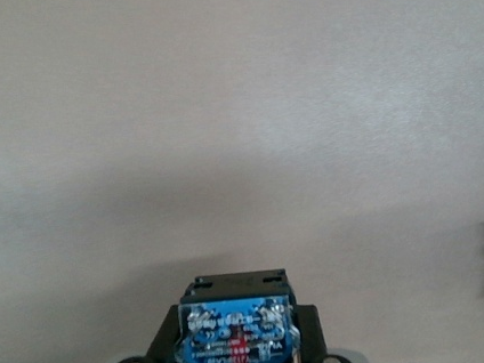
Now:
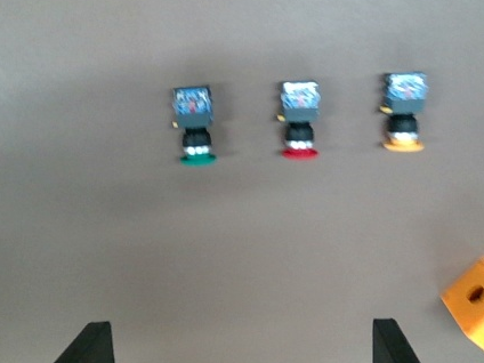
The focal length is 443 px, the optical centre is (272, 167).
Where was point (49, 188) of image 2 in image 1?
out of view
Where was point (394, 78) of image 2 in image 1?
out of view
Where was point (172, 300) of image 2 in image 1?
out of view
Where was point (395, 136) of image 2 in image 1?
out of view
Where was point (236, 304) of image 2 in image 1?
out of view
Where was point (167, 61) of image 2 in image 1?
[273, 196]
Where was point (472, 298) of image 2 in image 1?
out of view
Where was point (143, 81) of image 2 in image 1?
[227, 238]
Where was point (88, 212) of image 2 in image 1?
out of view
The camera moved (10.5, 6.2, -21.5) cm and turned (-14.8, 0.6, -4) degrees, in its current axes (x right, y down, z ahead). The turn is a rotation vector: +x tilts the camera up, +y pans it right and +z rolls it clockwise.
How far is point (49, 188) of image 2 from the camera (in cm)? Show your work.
In image 1: out of view, so can't triangulate
Depth ≈ 48.0 cm
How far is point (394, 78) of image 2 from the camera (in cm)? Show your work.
In image 1: out of view, so can't triangulate
Depth ≈ 42.8 cm
